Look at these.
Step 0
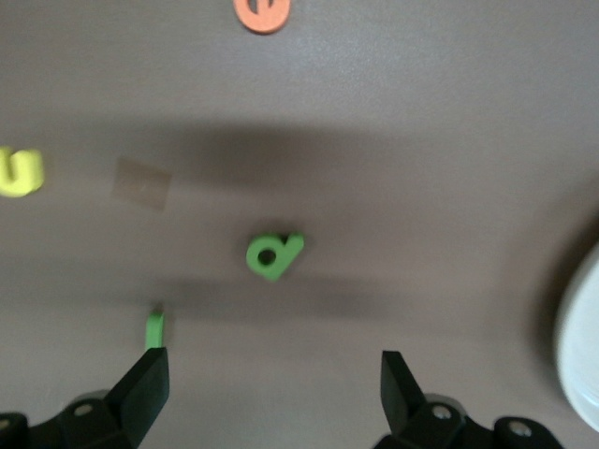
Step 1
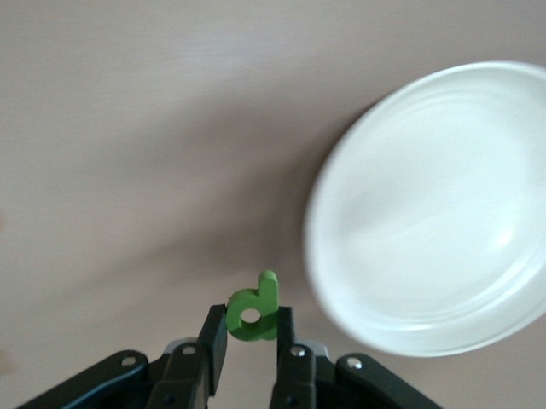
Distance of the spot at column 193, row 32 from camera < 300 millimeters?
yes
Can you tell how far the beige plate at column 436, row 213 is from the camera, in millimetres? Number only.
229
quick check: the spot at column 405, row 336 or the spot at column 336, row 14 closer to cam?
spot at column 336, row 14
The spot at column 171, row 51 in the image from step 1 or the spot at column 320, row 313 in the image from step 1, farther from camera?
spot at column 320, row 313 in the image from step 1
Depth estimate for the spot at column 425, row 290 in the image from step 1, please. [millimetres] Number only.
246
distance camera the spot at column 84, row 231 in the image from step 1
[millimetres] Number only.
213
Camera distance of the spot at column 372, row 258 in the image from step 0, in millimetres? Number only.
215
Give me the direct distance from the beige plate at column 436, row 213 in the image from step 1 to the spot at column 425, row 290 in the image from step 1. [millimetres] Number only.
61
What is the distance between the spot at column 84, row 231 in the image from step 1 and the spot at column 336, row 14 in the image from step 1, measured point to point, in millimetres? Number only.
204
